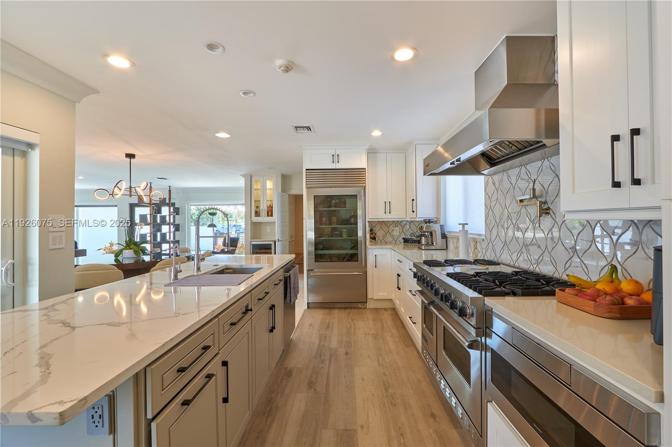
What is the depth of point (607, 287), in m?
1.26
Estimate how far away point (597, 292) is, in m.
1.22
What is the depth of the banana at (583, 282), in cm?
139.0
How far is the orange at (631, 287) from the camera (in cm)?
127.0
